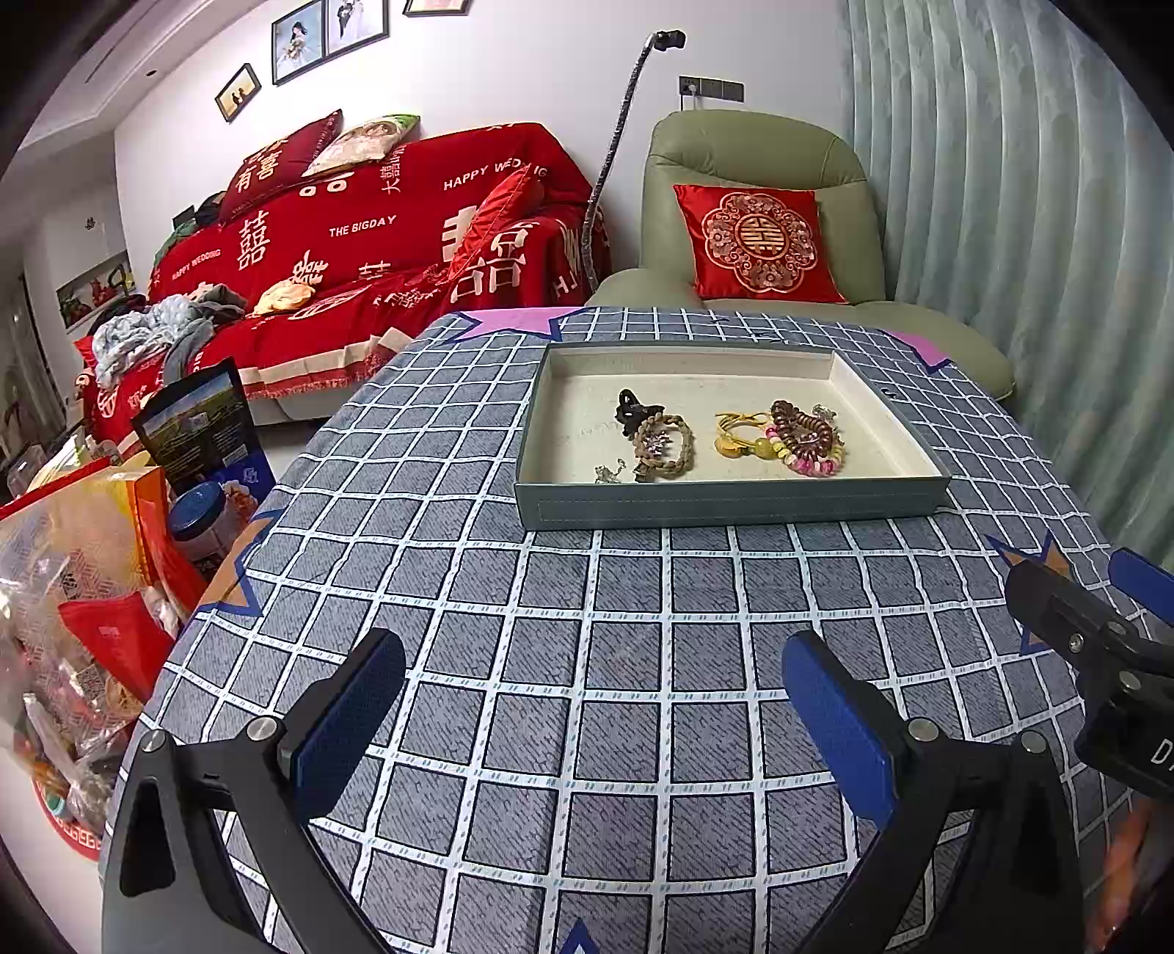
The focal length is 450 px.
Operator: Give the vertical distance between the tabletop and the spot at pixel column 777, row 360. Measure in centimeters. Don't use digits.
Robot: two centimetres
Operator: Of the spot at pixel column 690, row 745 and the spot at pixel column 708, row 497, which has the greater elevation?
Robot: the spot at pixel column 708, row 497
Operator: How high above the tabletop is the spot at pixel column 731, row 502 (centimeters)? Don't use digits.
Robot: two centimetres
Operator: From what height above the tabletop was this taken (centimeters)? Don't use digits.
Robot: nineteen centimetres
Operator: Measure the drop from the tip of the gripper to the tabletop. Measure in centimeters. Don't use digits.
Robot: eight centimetres
